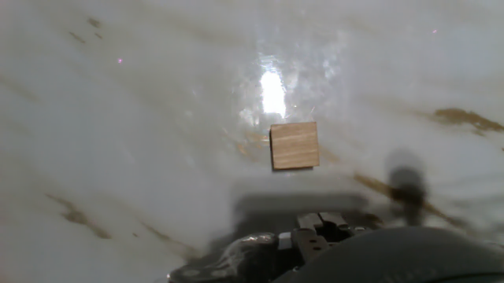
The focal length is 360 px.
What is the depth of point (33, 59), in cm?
26.7
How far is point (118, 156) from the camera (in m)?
0.265
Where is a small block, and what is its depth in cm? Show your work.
Location: (294, 141)
Endpoints: (272, 147), (317, 144)
Apparent size = sqrt((317 - 272)^2 + (147 - 144)^2) = 45 px
Physical size: about 3.0 cm
Distance = focal length * physical size / apparent size = 360 * 3.0 / 45 = 24.0 cm
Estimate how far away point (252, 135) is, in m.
0.263
